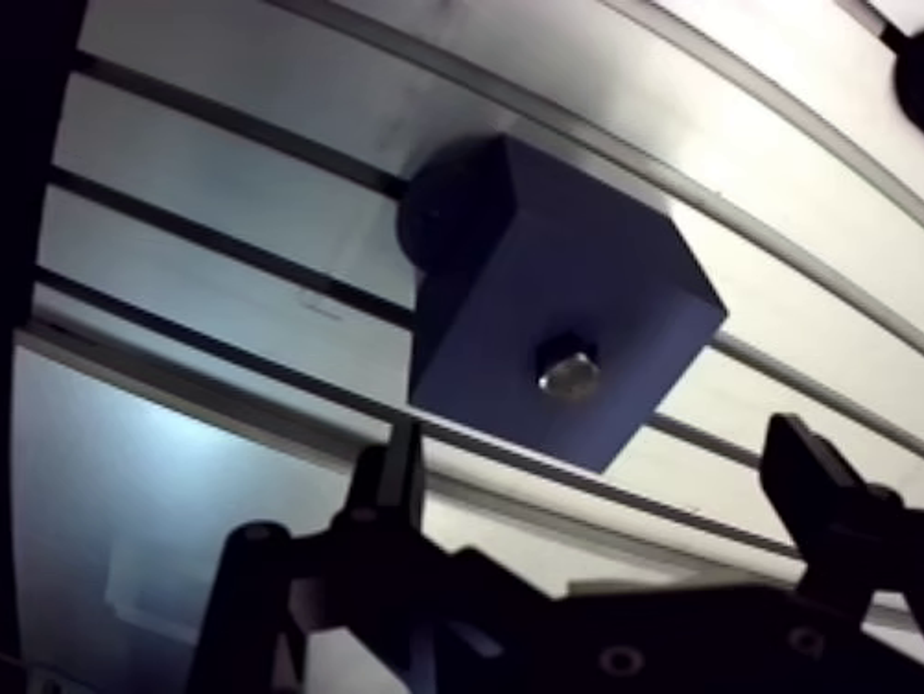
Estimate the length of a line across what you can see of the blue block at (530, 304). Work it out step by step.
Real span ≈ 11.1 cm
Edge pixels: (398, 238), (679, 379)
Span in the image = √((679 - 398)² + (379 - 238)²) = 314 px
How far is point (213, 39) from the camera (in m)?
0.22
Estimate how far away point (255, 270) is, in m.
0.28
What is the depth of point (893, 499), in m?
0.12
